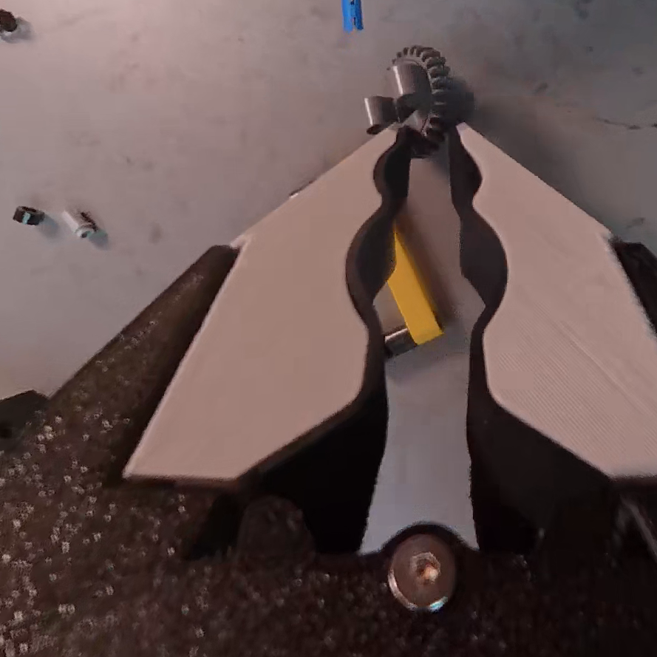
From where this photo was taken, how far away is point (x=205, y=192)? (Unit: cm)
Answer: 19 cm
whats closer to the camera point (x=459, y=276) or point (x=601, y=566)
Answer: point (x=601, y=566)
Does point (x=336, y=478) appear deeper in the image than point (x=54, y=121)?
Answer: no
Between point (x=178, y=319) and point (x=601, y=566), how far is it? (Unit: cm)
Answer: 6 cm
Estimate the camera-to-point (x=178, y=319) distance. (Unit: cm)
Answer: 9 cm
